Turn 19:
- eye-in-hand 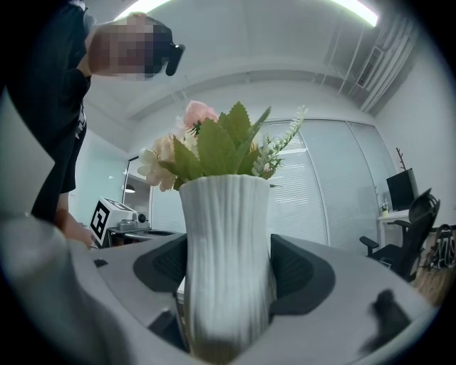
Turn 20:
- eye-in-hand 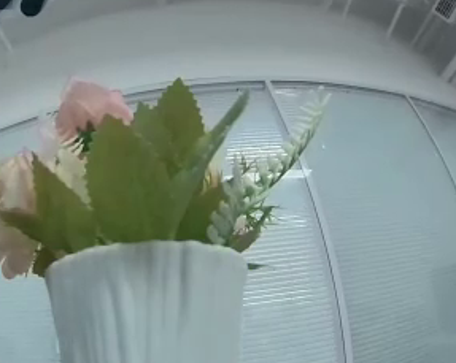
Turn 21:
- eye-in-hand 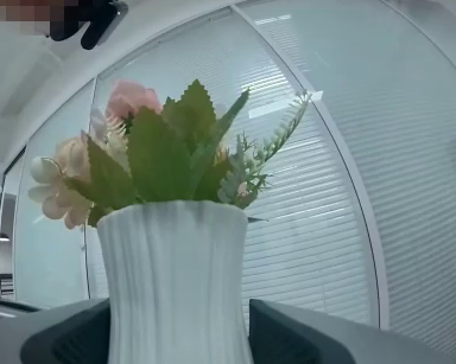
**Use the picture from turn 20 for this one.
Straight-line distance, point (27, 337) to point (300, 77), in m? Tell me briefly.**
Estimated: 2.03 meters.

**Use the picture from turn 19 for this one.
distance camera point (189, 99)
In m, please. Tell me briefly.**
Around 1.91 meters.

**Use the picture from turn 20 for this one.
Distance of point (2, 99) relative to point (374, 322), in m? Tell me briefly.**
Around 2.55 meters, point to point.

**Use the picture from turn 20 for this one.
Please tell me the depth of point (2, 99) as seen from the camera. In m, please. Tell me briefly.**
Roughly 1.29 meters from the viewpoint.

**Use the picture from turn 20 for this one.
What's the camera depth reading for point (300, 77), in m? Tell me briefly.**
Roughly 1.59 meters from the viewpoint.

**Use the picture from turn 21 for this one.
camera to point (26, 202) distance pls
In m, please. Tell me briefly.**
Roughly 0.88 meters from the viewpoint.

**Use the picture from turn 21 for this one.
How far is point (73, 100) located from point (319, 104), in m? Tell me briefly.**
Just about 1.71 meters.

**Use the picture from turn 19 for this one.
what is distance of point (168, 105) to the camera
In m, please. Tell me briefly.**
I'd say 2.02 meters.

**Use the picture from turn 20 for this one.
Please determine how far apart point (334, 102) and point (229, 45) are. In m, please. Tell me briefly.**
roughly 0.79 meters

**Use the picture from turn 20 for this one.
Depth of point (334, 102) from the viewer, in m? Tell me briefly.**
Roughly 1.54 meters from the viewpoint.

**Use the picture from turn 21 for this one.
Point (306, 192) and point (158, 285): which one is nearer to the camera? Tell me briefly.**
It looks like point (158, 285) is nearer.

